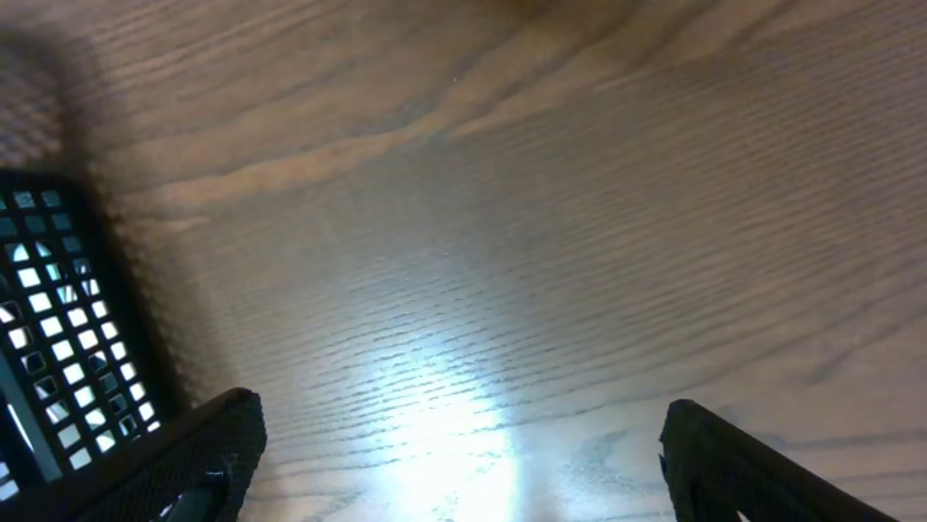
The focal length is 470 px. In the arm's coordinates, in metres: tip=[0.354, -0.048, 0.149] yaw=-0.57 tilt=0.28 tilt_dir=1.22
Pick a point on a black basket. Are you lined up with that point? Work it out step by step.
Black basket: at (89, 390)
Going straight down, the gripper lands at: (479, 278)
Offset right in the picture: about -0.188 m
Offset up in the picture: about -0.050 m
Picture right, in the arm's axes = (cos(yaw), sin(yaw)) = (cos(-0.57), sin(-0.57)) = (0.842, -0.540)
Picture up, in the arm's axes = (-sin(yaw), cos(yaw)) = (0.540, 0.842)
Move = offset right * picture right + offset up * picture up = -0.188 * (0.842, -0.540) + (-0.050) * (0.540, 0.842) = (-0.185, 0.059) m
Goal = tip + move = (0.354, -0.048) + (-0.185, 0.059) = (0.169, 0.011) m
Distance to move = sqrt((-0.185)^2 + 0.059^2) = 0.194 m
Lined up (within 0.02 m)? 0.194 >= 0.02, so no
